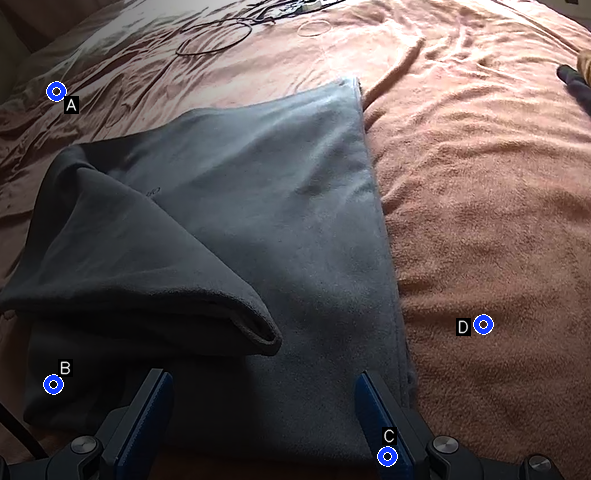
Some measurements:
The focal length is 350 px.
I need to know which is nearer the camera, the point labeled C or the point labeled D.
the point labeled C

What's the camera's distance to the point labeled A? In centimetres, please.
94.6 centimetres

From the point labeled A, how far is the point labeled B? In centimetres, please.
111.2 centimetres

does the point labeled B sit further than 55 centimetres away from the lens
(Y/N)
N

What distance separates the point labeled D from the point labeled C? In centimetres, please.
18.1 centimetres

